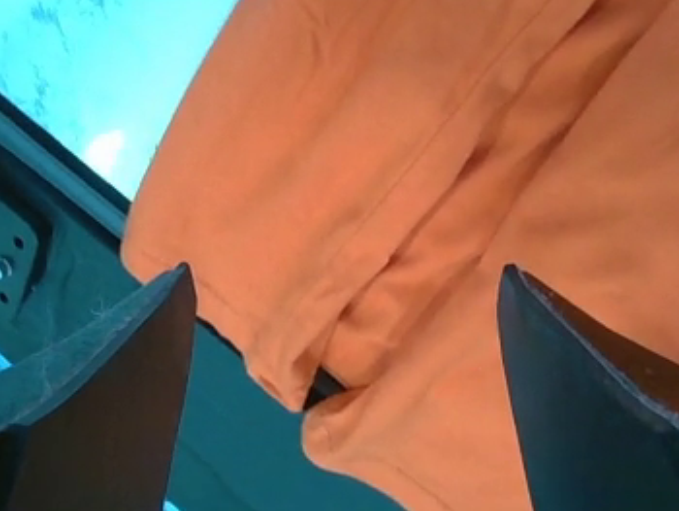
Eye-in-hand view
- Work out how far point column 293, row 309 is from the camera's viewpoint.
- 28.3 centimetres.
- Which one is farther, camera-wise: point column 530, row 14 or point column 229, row 255?
- Point column 229, row 255.
- Answer this for the image: point column 641, row 309 closer to the camera than point column 37, row 39? Write 1 for yes and 0 for no.
- 1
- Find the depth of point column 204, row 405.
- 35.1 centimetres.
- How far back from the lens is point column 340, row 488?
- 33.4 centimetres.
